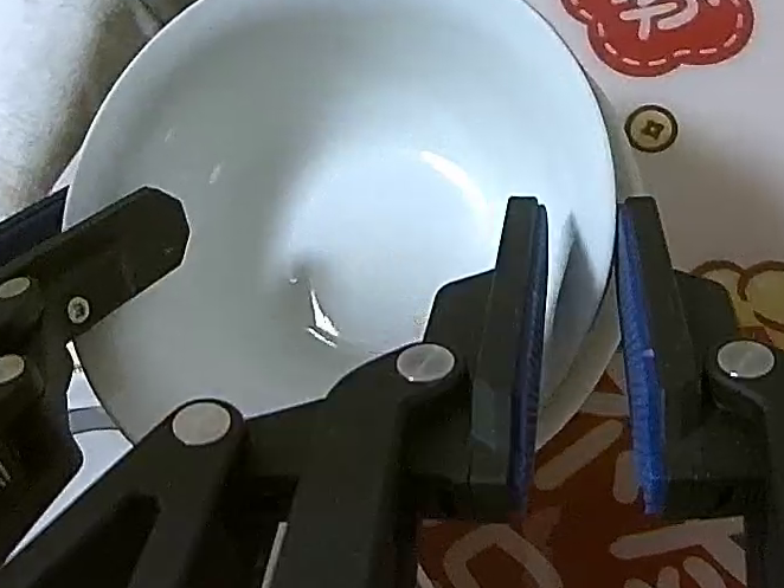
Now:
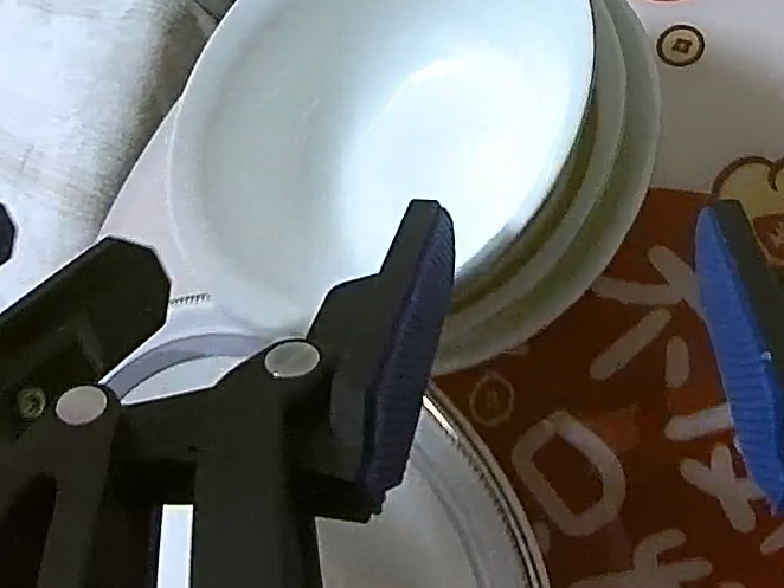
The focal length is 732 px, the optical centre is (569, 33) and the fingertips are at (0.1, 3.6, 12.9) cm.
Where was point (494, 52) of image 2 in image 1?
[457, 141]
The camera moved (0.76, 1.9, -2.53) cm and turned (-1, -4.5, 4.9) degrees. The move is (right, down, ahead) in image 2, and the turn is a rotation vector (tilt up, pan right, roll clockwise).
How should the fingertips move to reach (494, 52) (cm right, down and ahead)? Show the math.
In image 1: (457, 141)
Lens distortion: small
Without the rotation = (457, 141) rotated by (1, 4.5, -4.9) degrees = (524, 134)
Disparity in y = 134 - 52 = 82 px
Pixels from centre = 134 - 33 = 101 px
Depth = (focal length × move down - pixels from centre × move ahead) / disparity = (732 × 1.9 - 101 × (-2.53)) / 82 = (1390.8 - (-255.53)) / 82 = 1646.33 / 82 = 20.1 cm
Right of the camera = (x - centre x) × depth / focal length = (494 - 569) × 20.1 / 732 = -2.1 cm
Down from the camera = (y - centre y) × depth / focal length = (52 - 33) × 20.1 / 732 = 0.5 cm
Offset = (right, down, depth) - fingertips = (-2.1, 0.5, 20.1) - (0.1, 3.6, 12.9) = (-2.2, -3.1, 7.2) cm
Between the fingers? no
